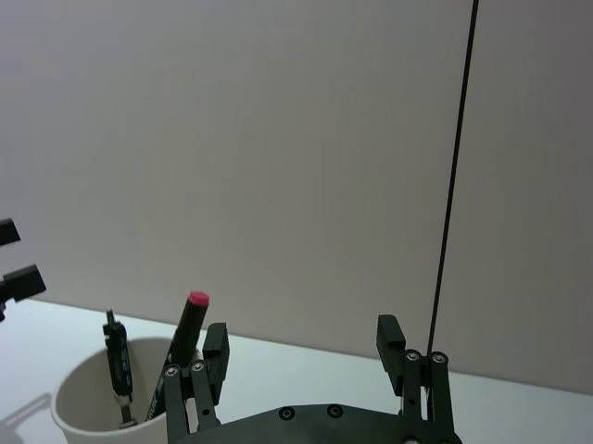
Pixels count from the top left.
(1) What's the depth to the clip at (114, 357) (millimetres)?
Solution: 248 millimetres
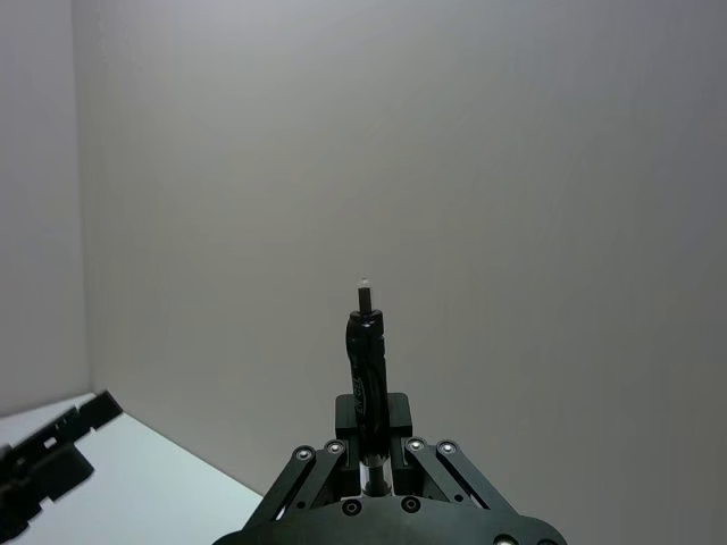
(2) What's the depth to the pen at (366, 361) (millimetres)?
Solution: 136 millimetres
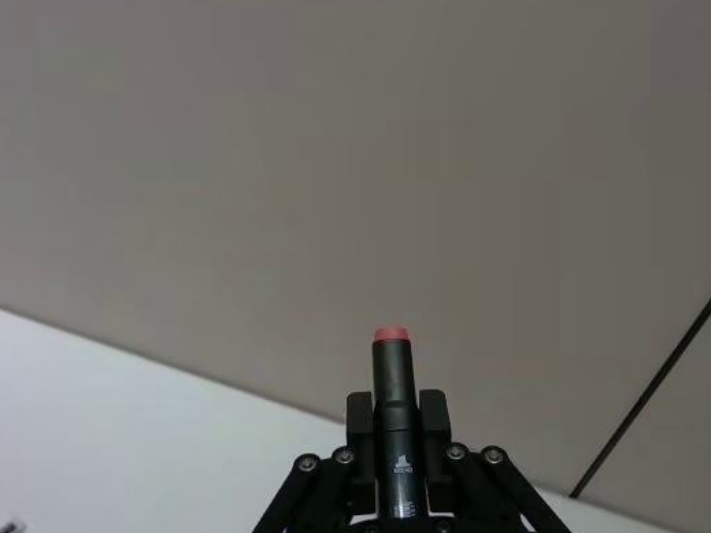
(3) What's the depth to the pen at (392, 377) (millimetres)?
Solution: 154 millimetres
